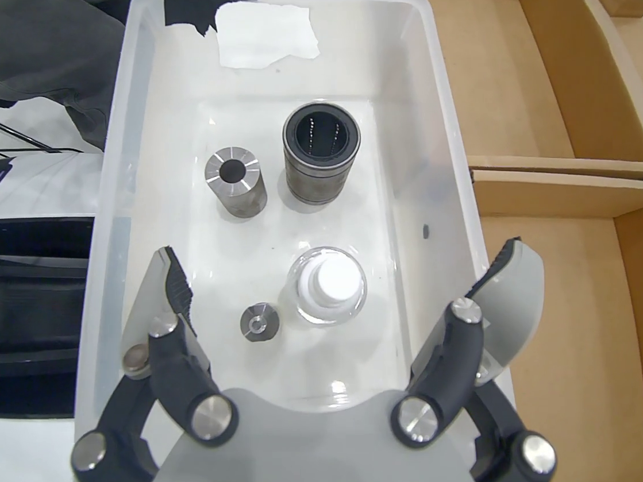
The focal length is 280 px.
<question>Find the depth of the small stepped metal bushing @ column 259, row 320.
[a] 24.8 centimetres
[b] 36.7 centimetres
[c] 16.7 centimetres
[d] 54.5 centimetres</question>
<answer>[c]</answer>
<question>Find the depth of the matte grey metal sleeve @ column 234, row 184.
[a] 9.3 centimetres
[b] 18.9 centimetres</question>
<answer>[b]</answer>
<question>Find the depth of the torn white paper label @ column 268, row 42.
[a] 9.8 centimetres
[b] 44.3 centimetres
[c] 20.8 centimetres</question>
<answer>[c]</answer>
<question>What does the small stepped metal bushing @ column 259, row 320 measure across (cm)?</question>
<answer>2.4 centimetres</answer>
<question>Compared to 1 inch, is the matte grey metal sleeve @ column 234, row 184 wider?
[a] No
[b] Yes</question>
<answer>[b]</answer>
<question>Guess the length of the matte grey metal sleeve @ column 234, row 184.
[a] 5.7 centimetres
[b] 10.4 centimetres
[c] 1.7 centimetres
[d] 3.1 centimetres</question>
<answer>[a]</answer>
